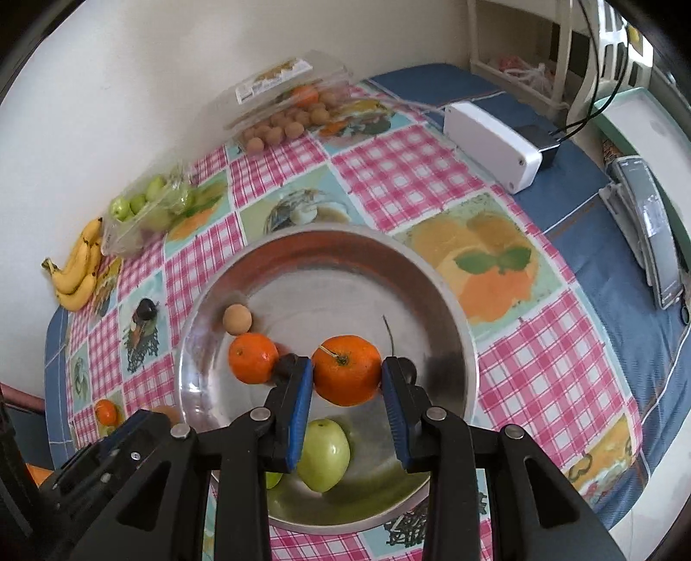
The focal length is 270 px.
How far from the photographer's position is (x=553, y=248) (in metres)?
0.18

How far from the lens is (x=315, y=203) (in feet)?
0.85

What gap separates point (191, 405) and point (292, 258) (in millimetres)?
159

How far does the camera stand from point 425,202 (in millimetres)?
230

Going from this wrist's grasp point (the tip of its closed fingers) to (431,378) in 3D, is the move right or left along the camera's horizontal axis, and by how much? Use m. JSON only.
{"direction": "right", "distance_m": 0.060}

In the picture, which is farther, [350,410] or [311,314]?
[311,314]

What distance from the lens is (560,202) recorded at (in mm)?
195

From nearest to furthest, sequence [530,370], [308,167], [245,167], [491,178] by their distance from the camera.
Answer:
[530,370] < [491,178] < [308,167] < [245,167]

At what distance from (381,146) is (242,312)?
233mm

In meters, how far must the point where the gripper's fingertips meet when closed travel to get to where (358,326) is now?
0.08

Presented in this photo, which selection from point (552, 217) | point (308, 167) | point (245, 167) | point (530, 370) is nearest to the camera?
point (530, 370)

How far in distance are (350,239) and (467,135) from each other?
179 millimetres

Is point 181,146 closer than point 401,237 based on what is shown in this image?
No

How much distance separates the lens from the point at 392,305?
0.20 metres

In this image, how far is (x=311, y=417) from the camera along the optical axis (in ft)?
0.62

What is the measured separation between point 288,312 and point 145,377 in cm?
20.8

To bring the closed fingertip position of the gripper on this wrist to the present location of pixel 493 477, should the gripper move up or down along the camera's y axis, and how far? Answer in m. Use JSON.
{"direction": "down", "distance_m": 0.017}

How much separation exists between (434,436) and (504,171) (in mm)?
250

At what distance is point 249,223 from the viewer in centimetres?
27.2

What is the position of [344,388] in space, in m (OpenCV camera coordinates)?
(0.000, 0.044, 0.121)

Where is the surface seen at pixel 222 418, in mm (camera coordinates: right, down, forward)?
(-107, 108, 198)

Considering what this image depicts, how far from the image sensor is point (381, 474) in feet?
0.51

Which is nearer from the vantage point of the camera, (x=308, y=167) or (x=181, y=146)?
(x=308, y=167)

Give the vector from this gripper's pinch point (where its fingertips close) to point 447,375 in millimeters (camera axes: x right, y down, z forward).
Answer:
(69, 17, 34)

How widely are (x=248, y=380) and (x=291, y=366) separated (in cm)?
3.9

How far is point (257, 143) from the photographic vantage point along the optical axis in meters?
0.31

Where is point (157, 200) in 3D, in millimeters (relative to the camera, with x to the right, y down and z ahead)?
(-244, -126, 267)
